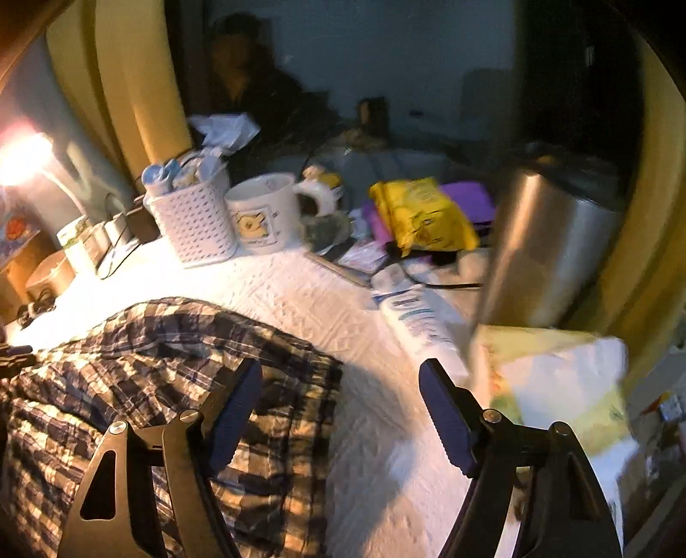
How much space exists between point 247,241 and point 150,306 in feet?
0.505

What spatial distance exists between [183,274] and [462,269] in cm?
36.4

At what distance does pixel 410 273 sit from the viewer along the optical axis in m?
0.277

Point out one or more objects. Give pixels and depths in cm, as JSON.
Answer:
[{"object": "white basket", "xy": [194, 223], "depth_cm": 29.7}]

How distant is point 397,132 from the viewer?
39.6 centimetres

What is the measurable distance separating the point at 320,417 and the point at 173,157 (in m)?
0.401

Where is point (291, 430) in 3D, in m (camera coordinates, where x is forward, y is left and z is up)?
(0.153, 0.032, -0.088)

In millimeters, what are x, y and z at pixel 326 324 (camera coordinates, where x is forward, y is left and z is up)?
(246, 13, -28)

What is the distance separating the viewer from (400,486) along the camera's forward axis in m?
0.135

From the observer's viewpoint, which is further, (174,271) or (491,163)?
(491,163)

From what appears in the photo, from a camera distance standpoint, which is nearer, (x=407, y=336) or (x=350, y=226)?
(x=407, y=336)

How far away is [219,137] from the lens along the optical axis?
0.320 metres

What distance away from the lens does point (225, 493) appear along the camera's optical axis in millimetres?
115

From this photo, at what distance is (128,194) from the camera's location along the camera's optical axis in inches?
12.67

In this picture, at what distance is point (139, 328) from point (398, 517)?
27.8cm

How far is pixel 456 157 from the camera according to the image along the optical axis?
1.445 feet

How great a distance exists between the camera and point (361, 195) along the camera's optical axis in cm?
38.7

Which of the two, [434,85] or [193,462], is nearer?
[193,462]
